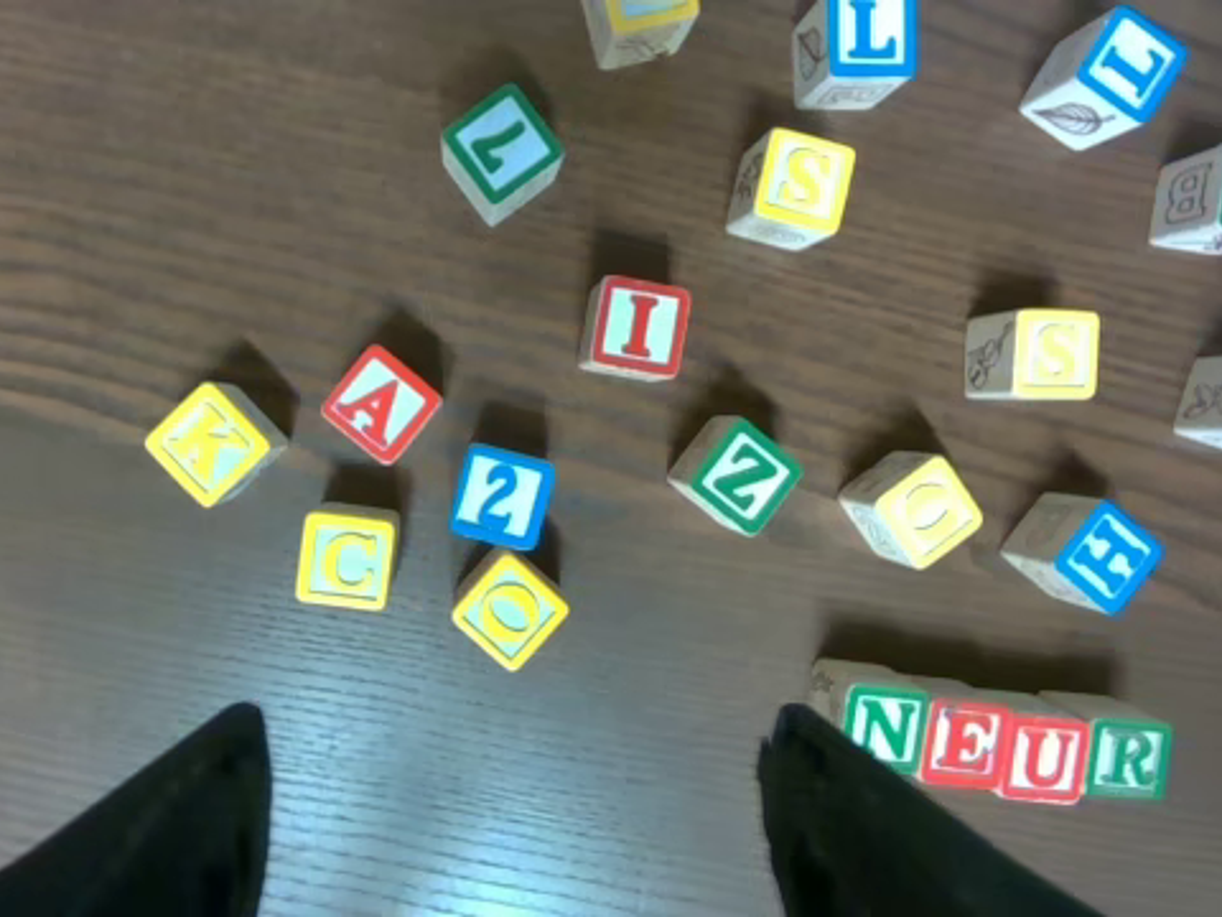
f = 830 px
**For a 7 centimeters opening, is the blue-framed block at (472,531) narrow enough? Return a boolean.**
true

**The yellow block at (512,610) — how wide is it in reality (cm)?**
About 3.3 centimeters, judging by the image.

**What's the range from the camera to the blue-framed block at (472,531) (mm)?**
274 millimeters.

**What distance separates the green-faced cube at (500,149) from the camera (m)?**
It's about 0.268 meters away.

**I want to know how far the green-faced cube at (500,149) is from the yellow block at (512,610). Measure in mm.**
That's roughly 151 millimeters.

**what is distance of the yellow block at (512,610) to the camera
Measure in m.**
Somewhere near 0.276 meters.

